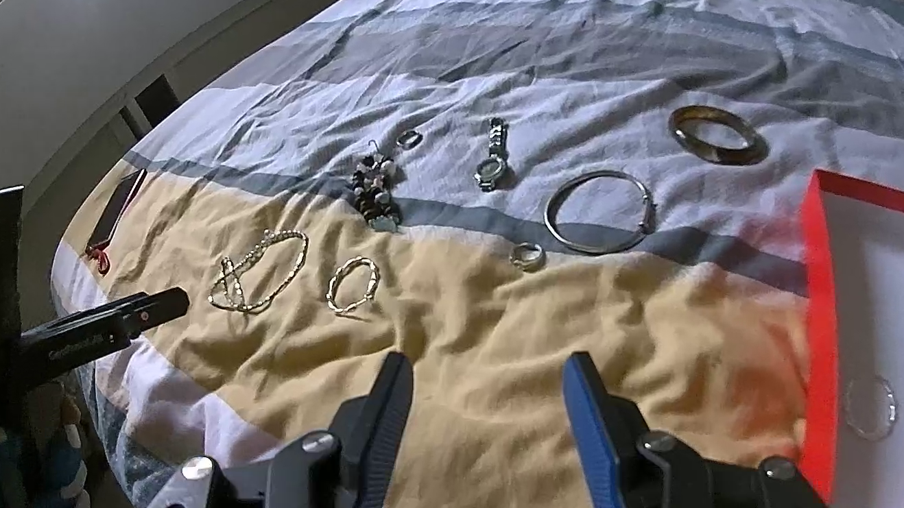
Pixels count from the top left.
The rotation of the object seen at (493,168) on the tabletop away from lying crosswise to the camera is 77°.
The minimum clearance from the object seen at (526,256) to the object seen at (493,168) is 6.1 cm.
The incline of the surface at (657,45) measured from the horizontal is 0°.
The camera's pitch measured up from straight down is 43°.
